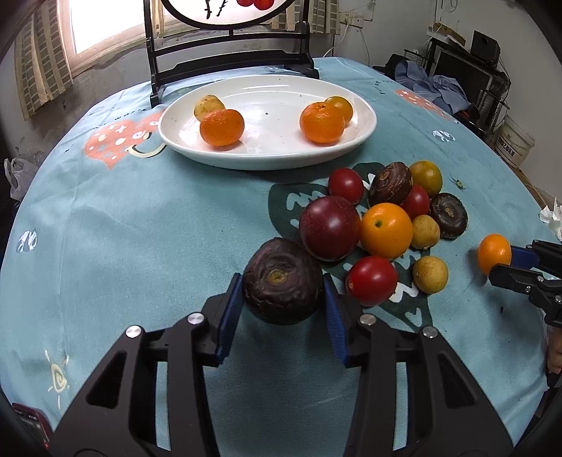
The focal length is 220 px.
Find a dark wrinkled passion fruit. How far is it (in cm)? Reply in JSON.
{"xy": [283, 285], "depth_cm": 10.4}
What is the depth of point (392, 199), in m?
0.146
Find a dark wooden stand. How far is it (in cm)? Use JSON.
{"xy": [228, 63], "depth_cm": 36.5}
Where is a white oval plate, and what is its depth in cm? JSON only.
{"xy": [267, 155], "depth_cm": 14.7}
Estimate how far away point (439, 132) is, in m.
0.259
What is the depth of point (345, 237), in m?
0.118
